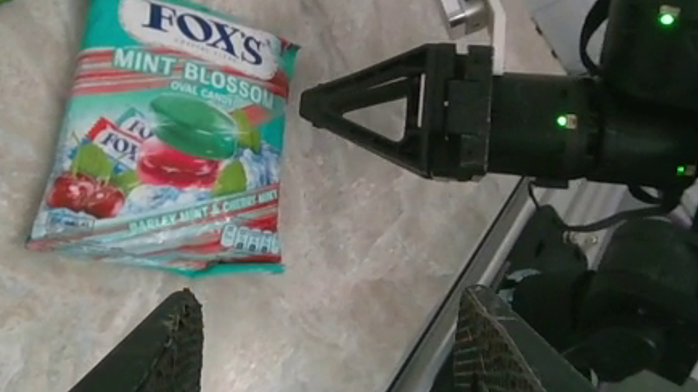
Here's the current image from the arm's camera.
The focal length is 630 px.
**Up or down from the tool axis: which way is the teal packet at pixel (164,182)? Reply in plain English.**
In the tool frame, the vertical direction toward the teal packet at pixel (164,182) is down.

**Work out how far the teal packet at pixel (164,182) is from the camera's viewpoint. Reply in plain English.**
The depth at the teal packet is 31.5 cm.

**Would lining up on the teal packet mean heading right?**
no

